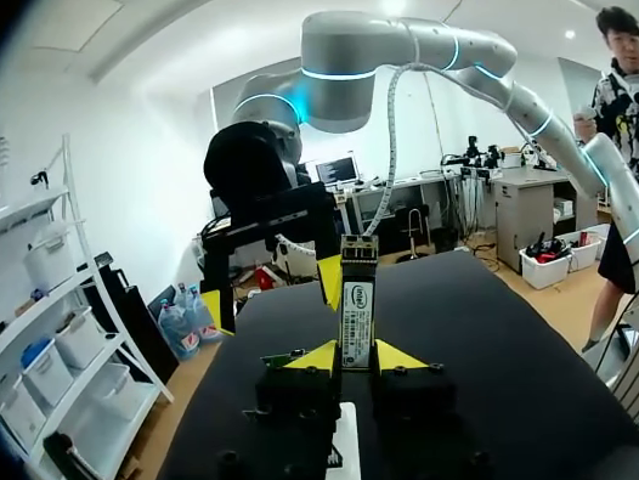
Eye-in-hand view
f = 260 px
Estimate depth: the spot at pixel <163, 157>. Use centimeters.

232.4 centimeters.

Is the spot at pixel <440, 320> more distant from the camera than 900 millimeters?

No.

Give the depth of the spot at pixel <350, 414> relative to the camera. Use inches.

11.8 inches.

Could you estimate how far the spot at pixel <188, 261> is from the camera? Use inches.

99.7 inches.

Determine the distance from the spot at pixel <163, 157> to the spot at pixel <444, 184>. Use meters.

3.097 meters.

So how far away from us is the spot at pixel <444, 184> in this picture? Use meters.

2.507 meters.

